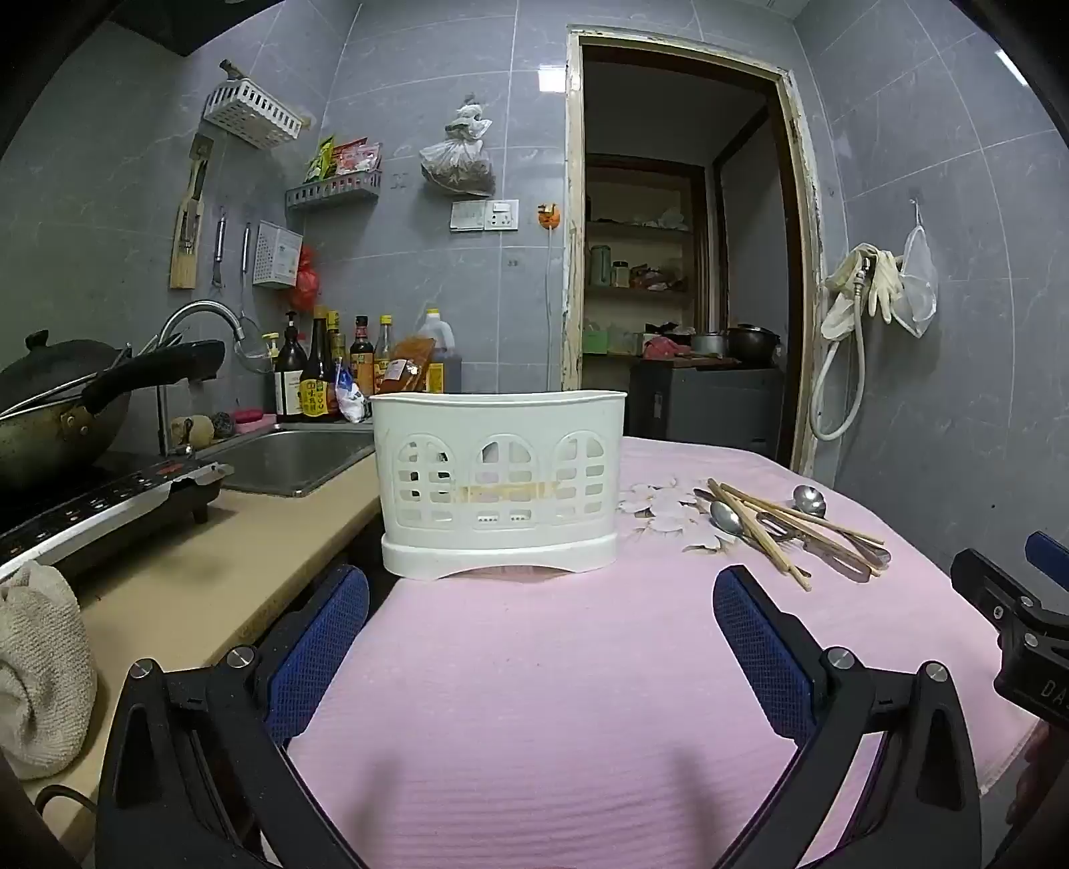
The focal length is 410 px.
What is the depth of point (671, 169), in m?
1.874
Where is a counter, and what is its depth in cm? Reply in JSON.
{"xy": [200, 569], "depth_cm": 23.2}
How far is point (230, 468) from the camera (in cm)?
32.1
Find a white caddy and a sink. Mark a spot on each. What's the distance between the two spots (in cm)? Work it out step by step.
White caddy: at (498, 482), depth ≈ 26.9 cm
Sink: at (293, 460), depth ≈ 75.2 cm
Offset across the image ≈ 48.4 cm
Depth offset = 75.2 − 26.9 = 48.3 cm
Total distance = √(offset across the image² + depth offset²) = √(48.4² + 48.3²) = 68.4 cm
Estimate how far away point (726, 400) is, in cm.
135.3
